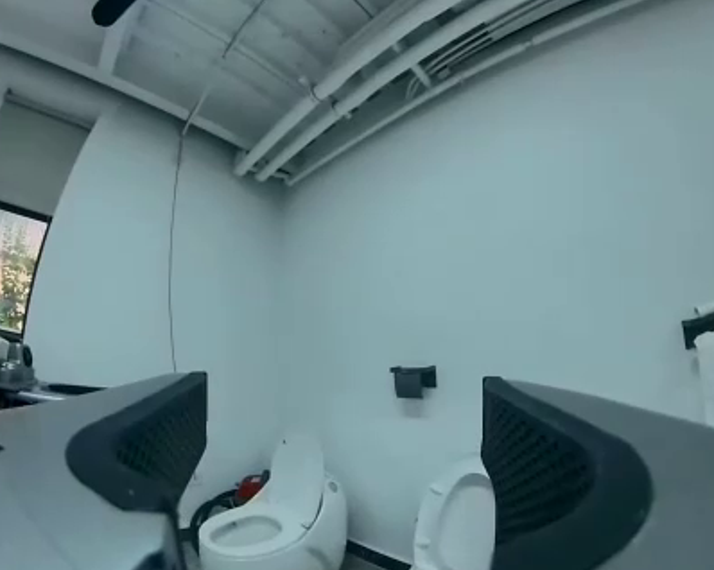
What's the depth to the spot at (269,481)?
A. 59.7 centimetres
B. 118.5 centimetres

B

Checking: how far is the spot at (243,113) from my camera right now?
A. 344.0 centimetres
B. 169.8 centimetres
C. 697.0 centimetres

B

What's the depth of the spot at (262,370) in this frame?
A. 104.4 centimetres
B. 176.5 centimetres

B

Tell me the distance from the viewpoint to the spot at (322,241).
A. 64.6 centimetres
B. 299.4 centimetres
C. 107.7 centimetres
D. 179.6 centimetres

D

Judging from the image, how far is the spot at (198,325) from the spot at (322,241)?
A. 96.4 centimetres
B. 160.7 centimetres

A

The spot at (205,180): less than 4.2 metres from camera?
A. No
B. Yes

B

